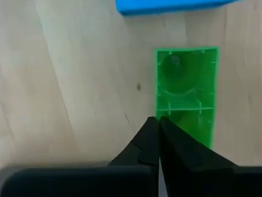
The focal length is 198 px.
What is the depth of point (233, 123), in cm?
14.9
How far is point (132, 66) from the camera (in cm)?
13.6
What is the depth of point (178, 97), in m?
0.11
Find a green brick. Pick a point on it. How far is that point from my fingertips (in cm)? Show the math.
Where the fingertips would meet: at (155, 123), depth ≈ 11.0 cm
Green brick: at (188, 87), depth ≈ 11.5 cm
Ahead = object depth − fingertip depth = 11.5 − 11.0 = 0.5 cm
Right of the fingertips ≈ 1.9 cm
Down from the fingertips ≈ -2.0 cm
Total distance = √(ahead² + right² + down²) = √(0.5² + 1.9² + (-2.0)²) = 2.8 cm
